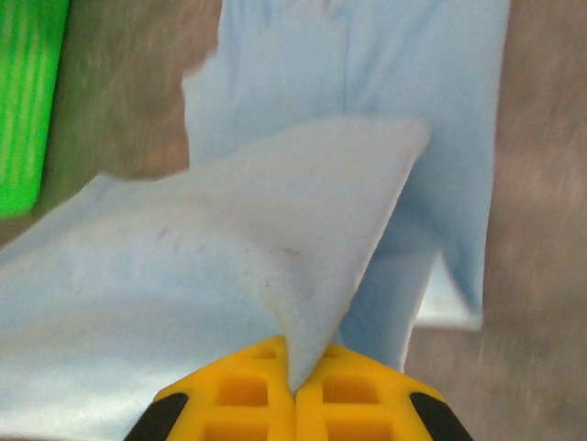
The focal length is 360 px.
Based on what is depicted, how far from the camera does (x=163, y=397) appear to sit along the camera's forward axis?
0.204 feet

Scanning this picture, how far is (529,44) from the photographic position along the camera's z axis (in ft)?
0.614

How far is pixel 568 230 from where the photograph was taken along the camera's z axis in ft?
0.583

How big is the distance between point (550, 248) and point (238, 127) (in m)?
0.209

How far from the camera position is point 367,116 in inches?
8.71

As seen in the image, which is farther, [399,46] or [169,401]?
[399,46]

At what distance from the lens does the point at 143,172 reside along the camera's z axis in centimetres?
30.7

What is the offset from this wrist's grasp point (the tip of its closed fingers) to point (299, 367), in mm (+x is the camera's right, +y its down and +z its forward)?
(0, -5, -21)

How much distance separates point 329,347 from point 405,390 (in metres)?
0.022

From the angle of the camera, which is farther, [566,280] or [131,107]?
[131,107]

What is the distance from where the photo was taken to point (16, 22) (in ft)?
1.050

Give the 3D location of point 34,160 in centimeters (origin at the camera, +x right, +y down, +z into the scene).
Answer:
(-26.0, -5.6, 35.1)

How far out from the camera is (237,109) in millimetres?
265

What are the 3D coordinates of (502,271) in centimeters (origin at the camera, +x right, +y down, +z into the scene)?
(10.9, 2.9, 19.0)

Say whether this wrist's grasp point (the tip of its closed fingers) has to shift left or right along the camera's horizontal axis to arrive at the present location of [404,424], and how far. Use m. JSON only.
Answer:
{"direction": "right", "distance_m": 0.016}

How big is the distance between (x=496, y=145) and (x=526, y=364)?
115 millimetres

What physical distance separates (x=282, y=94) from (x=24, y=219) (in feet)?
1.068

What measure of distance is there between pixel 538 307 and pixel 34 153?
432mm

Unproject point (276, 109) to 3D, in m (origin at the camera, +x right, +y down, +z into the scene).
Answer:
(-0.015, -0.075, 0.251)

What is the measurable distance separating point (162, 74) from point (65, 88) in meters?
0.134

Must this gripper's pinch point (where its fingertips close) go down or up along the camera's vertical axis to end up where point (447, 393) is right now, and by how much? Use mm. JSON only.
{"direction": "down", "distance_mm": 63}

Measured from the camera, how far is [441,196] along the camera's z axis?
7.97 inches

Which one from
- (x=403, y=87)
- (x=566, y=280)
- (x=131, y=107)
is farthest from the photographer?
(x=131, y=107)

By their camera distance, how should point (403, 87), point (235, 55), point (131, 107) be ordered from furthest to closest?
point (131, 107) > point (235, 55) > point (403, 87)

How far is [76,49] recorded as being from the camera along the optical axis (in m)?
0.353

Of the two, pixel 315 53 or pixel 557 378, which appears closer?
pixel 557 378

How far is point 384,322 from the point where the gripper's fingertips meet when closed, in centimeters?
11.2
